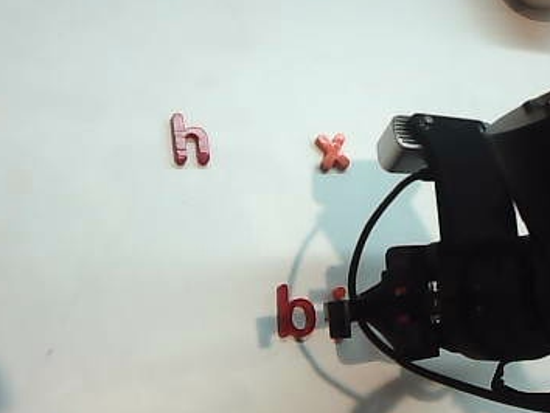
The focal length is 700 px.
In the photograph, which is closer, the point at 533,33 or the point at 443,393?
the point at 443,393

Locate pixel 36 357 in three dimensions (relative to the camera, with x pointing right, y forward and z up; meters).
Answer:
(-0.122, 0.385, -0.079)

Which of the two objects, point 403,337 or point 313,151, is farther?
point 313,151

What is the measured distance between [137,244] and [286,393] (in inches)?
4.81

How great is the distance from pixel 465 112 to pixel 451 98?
0.015m

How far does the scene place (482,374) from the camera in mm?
451

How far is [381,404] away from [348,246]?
10.2cm

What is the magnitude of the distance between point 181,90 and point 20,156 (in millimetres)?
101

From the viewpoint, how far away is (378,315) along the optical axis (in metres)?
0.329

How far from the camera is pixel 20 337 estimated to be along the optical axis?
15.19 inches

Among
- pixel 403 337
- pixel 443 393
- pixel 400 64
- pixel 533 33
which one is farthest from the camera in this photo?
pixel 533 33

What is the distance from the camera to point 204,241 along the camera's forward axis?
0.430 meters

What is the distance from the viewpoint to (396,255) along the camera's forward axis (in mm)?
353

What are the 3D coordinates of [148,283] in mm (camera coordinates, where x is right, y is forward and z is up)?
(-71, 412, -44)

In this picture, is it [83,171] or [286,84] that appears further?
[286,84]

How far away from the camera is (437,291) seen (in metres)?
0.338

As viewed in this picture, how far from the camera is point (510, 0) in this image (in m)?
0.568

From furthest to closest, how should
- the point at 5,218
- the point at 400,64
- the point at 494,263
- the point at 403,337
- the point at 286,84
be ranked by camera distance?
the point at 400,64 → the point at 286,84 → the point at 5,218 → the point at 403,337 → the point at 494,263

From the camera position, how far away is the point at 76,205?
41.5 cm

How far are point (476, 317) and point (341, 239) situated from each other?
0.147m

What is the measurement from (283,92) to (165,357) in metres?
0.190

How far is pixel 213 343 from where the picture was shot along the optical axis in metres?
0.411

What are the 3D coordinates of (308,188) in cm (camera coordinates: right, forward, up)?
(2.2, 46.0, 1.2)
